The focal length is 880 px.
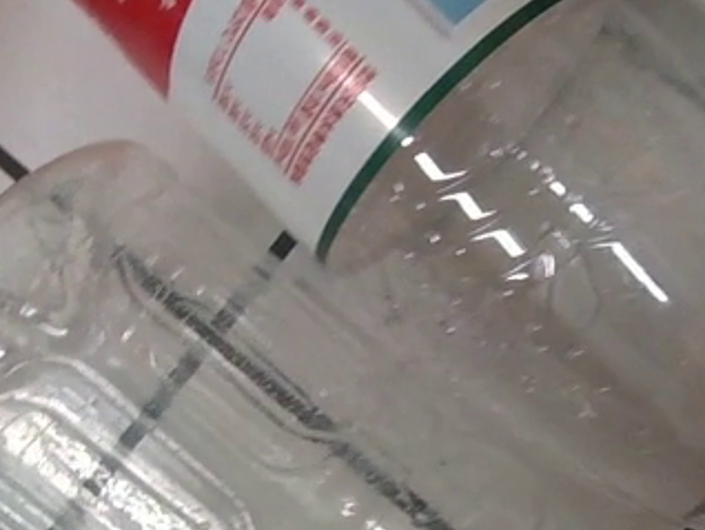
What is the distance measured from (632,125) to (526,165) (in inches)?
0.68

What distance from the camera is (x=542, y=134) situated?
12.2 centimetres

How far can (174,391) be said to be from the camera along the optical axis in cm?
14.4

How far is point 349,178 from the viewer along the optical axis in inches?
4.87

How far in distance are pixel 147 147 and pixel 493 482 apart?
10.0 cm

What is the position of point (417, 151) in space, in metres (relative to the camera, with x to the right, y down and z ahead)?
(0.009, -0.015, 0.121)

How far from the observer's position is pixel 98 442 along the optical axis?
0.459ft

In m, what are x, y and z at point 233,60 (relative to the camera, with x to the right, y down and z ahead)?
(-0.016, -0.028, 0.127)

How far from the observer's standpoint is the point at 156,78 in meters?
0.143

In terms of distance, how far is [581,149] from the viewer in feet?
0.404

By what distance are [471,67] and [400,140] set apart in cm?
1.3

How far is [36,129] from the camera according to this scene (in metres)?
0.195

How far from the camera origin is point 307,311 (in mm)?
171

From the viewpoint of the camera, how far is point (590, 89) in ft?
0.408

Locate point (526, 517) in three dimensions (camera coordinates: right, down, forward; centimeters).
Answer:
(3.3, 4.8, 16.3)

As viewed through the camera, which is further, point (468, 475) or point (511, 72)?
point (468, 475)

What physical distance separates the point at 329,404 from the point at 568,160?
6.1 cm

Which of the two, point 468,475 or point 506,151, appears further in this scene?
point 468,475

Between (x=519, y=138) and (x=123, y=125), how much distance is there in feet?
0.332
